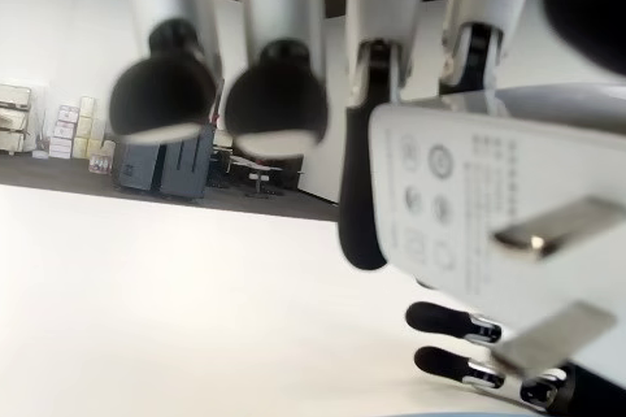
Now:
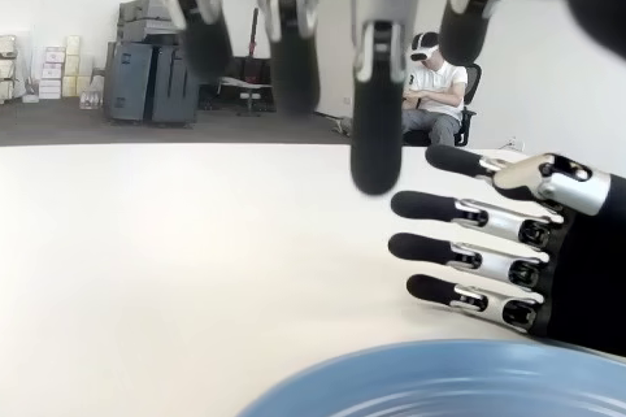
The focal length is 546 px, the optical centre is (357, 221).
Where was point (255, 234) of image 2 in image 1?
[251, 296]
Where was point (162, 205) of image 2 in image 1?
[155, 259]
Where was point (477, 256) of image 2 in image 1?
[496, 328]
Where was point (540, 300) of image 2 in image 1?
[562, 376]
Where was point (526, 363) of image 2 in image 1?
out of view
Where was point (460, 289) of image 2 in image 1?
[474, 363]
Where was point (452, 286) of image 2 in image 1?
[465, 360]
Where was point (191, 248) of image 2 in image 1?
[180, 303]
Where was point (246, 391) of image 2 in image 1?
out of view
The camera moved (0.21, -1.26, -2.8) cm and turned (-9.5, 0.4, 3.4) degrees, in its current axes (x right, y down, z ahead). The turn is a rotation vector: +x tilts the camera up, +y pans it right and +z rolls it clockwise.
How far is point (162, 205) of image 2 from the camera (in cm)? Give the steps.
Same point in image 1: (155, 259)
Lens distortion: too large to triangulate
Estimated depth ≈ 36.5 cm
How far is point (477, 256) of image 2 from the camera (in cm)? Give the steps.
Same point in image 1: (496, 328)
Lens distortion: small
Without the rotation = (496, 328) rotated by (9.5, -0.4, -3.4) degrees = (493, 228)
Shift in y = 228 − 256 = -28 px
Pixels from centre = 228 − 221 = 7 px
Depth = (focal length × move down − pixels from centre × move ahead) ÷ shift = (546 × (-1.26) − 7 × (-2.8)) ÷ (-28) = (-687.96 − (-19.6)) ÷ (-28) = -668.36 ÷ (-28) = 23.9 cm
